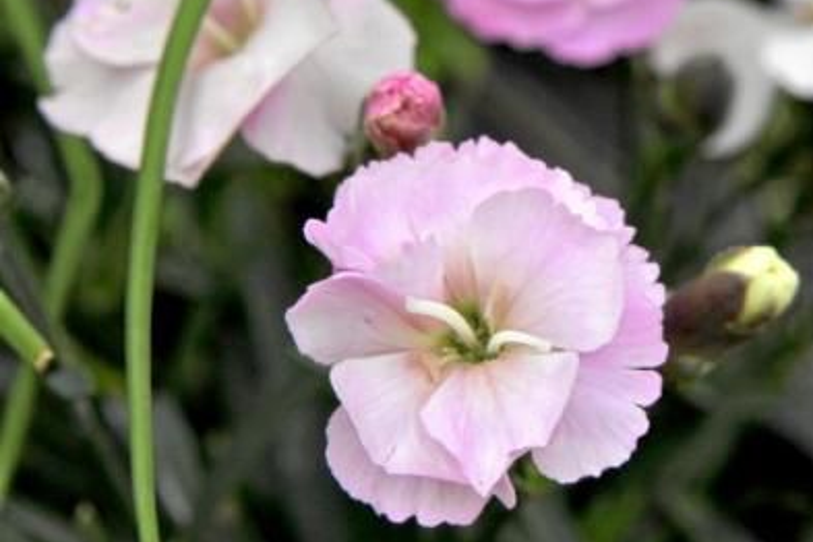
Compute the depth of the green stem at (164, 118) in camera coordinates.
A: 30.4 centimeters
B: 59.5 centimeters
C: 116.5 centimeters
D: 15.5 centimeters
A
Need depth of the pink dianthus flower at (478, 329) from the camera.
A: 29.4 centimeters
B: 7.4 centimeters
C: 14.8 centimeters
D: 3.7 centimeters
A
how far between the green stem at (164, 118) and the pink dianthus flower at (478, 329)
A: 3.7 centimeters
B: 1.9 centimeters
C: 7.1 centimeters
A
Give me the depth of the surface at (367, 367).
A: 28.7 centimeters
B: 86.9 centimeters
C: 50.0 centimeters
A
